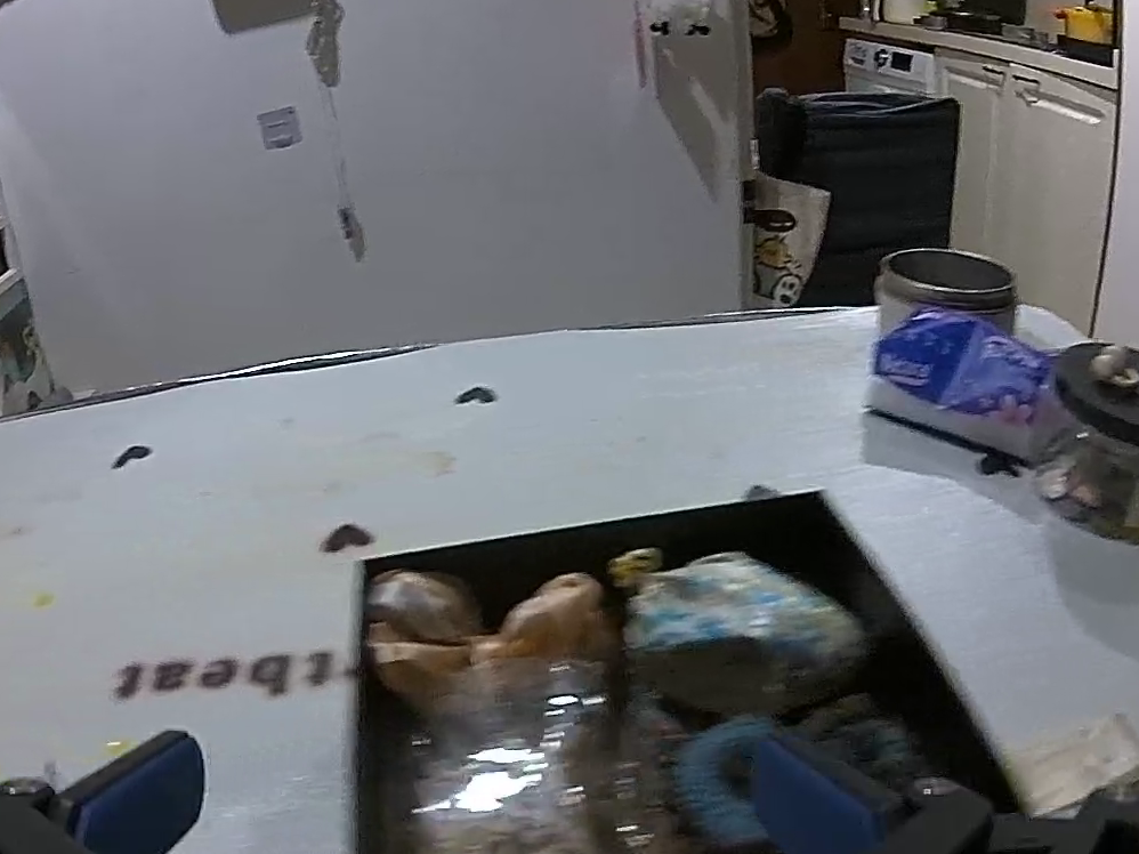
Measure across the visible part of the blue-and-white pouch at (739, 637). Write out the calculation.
Real span ≈ 6.0 cm
Edge pixels: (703, 711), (774, 569)
Span in the image = √((774 - 703)² + (711 - 569)²) = 159 px
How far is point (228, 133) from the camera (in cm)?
113.4
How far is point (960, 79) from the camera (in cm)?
203.0
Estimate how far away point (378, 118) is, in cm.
113.5
